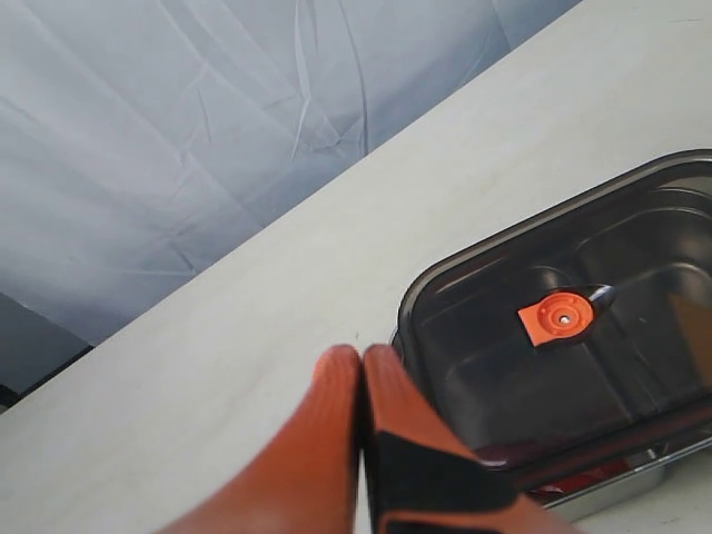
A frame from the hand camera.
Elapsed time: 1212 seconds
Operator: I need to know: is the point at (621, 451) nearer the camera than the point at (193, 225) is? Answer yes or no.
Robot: yes
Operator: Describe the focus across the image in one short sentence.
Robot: The foreground at the bottom is blurry, while the table and the items on it are reasonably sharp.
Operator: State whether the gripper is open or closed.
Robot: It looks closed.
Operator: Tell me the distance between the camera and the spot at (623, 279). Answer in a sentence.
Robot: The camera is 363 millimetres from the spot at (623, 279).
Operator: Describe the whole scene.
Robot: A pale tabletop holds a dark, shallow container with rounded corners, and a small orange piece with a round center lies inside it. Blurry orange and black gripper fingers reach in from the bottom edge. A wrinkled, light grey sheet hangs behind the table.
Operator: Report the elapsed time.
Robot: 1212 seconds
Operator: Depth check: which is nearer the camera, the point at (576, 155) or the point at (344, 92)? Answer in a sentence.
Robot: I'd say the point at (576, 155).
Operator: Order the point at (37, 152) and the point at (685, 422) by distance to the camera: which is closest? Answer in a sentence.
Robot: The point at (685, 422) is the nearer one.
